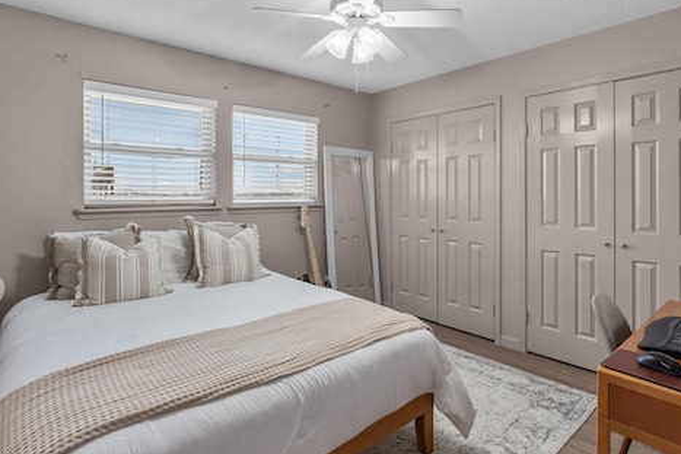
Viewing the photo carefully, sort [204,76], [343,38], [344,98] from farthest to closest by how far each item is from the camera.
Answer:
[344,98]
[204,76]
[343,38]

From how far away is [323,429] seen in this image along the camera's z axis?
62.3 inches

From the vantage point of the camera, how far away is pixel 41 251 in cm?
277

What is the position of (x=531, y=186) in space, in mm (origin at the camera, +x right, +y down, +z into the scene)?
(1597, -345, 3062)

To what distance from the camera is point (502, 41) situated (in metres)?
2.83

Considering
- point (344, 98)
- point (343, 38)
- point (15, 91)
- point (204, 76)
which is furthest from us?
point (344, 98)

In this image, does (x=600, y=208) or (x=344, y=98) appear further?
(x=344, y=98)

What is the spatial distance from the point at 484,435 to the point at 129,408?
5.91 feet

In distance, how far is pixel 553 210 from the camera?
116 inches

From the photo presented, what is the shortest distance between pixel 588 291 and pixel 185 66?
3652mm

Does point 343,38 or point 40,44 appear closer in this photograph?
point 343,38

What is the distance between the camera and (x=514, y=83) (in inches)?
122

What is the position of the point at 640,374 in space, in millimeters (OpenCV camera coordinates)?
(914, 444, 1134)

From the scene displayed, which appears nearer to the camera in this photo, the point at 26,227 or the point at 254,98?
the point at 26,227

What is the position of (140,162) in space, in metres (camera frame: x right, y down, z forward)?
(-1.54, -0.52, 3.14)

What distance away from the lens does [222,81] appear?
3.41 meters

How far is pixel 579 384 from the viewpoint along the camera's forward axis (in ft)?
8.73

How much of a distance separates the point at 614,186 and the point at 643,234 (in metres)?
0.38

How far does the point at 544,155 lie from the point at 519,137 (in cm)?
26

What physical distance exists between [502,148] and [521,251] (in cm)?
91

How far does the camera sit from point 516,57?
10.0 feet

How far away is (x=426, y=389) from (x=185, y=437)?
1163mm

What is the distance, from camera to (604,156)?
2.61 metres
